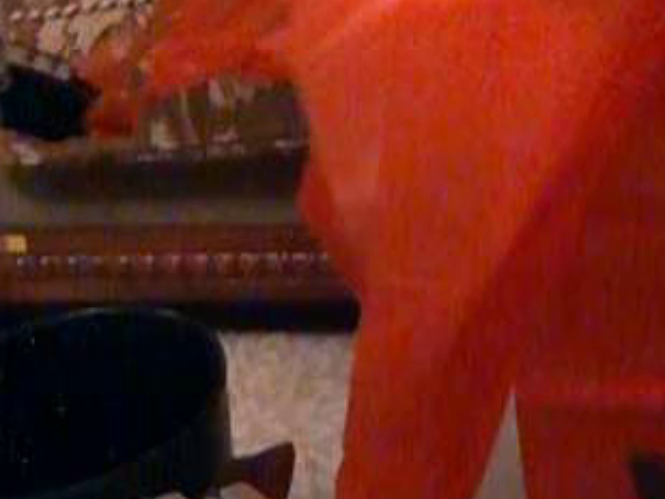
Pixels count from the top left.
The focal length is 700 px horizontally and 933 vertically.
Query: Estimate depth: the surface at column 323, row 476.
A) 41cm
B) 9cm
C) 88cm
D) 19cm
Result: C
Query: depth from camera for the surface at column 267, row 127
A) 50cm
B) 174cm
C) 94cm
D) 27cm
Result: C
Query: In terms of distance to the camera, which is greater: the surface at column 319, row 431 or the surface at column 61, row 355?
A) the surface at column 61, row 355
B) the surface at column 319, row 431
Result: B
